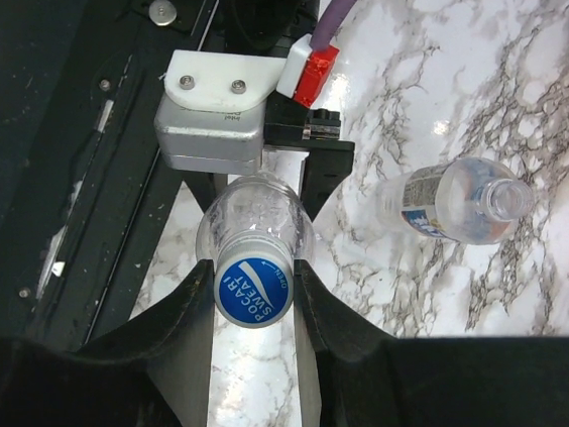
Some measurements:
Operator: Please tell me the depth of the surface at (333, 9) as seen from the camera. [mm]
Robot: 128 millimetres
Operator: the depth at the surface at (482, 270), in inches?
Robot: 19.0 inches
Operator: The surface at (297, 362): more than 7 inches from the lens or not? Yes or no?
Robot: no
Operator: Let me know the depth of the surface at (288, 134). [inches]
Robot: 6.2 inches
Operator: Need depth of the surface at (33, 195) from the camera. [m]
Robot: 0.414 metres
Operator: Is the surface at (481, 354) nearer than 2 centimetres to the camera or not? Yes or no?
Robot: no
